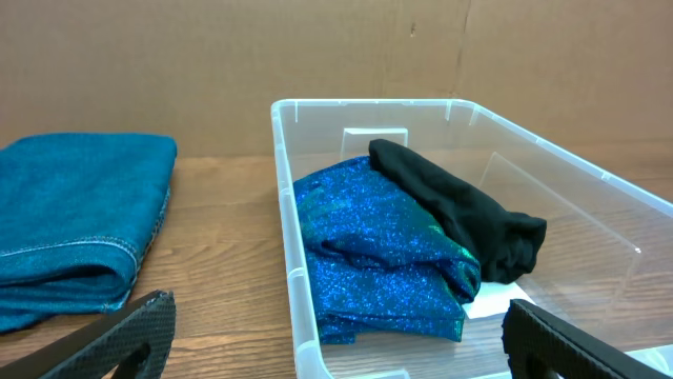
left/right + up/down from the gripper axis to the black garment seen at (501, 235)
Right by 14.6 cm, then down by 9.8 cm
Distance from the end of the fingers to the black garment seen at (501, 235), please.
25.5 cm
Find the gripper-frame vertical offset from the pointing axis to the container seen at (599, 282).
Down by 13.8 cm
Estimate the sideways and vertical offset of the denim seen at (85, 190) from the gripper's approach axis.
Left by 27.7 cm, then down by 9.0 cm
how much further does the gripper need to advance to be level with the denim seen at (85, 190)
26.1 cm
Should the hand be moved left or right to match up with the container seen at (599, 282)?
Right
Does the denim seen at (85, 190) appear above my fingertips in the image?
Yes
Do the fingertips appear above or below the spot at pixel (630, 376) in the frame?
Above
